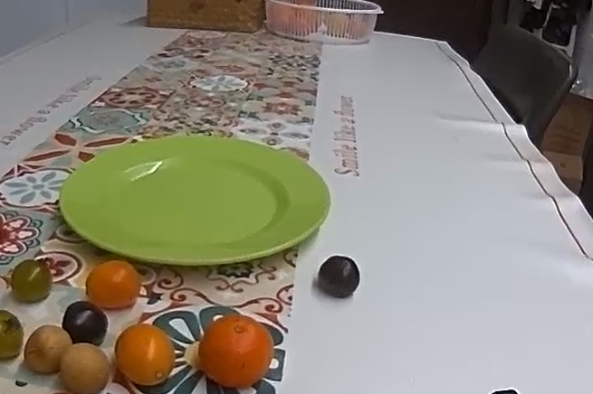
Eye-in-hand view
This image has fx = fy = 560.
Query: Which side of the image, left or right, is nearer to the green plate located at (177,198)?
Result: left
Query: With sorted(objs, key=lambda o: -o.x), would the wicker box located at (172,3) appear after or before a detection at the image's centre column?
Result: after
